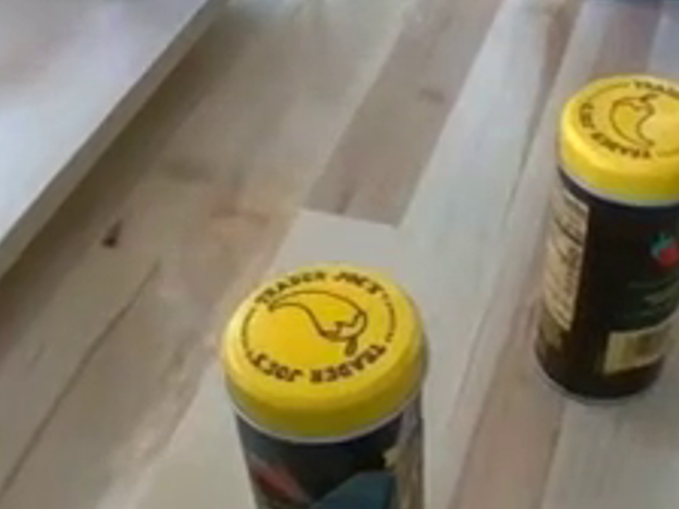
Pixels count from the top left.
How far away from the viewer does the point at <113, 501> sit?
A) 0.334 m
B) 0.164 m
A) 0.334 m
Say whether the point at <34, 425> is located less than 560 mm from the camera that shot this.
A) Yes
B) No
A) Yes
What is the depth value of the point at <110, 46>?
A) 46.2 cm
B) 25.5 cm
A) 46.2 cm
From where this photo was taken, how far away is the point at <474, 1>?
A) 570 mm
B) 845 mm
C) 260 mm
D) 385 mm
A) 570 mm
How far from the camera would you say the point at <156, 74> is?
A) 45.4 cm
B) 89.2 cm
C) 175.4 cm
A) 45.4 cm
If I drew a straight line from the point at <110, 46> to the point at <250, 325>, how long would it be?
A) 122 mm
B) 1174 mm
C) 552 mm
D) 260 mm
D) 260 mm
